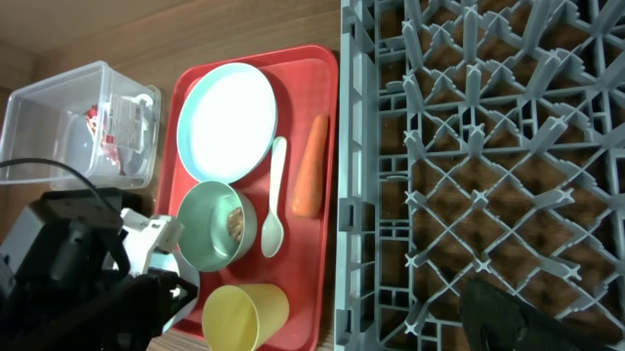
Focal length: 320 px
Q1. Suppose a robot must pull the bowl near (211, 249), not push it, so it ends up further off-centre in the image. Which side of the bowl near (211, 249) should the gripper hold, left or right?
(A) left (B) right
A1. A

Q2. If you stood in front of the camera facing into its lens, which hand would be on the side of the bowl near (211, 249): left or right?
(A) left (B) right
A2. B

